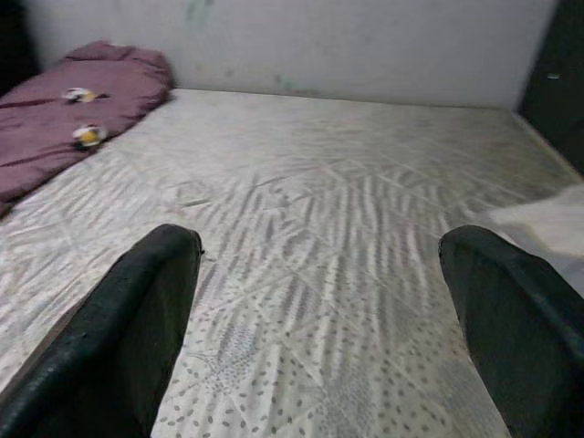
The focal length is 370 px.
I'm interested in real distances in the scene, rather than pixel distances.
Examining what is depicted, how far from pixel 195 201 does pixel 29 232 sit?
30.4 cm

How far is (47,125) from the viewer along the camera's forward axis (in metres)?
1.002

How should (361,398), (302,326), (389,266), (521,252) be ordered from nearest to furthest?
(521,252), (361,398), (302,326), (389,266)

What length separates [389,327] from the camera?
525 mm

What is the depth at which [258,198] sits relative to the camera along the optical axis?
2.580 ft

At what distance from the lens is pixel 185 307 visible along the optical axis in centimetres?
9.3

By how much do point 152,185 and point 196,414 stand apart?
1.757 ft

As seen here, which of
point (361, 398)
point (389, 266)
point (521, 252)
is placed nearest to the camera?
point (521, 252)

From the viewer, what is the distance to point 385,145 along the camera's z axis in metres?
1.006

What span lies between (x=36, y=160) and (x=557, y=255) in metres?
1.037

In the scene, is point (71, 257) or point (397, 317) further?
point (71, 257)

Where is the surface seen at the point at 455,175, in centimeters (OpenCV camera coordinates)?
(38.8, -9.8, 88.5)

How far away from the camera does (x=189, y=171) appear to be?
87.5 centimetres

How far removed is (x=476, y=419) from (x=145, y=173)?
0.776 metres

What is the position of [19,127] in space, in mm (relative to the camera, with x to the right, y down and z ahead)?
(-737, -243, 1001)

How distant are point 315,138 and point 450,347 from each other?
680mm

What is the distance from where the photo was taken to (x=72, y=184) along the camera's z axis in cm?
82.1

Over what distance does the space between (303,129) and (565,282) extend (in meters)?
1.054

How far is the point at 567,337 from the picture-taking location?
60 millimetres

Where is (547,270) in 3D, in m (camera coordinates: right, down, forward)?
(0.050, 0.010, 0.072)

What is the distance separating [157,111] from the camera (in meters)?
1.184

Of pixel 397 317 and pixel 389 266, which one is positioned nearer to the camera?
pixel 397 317
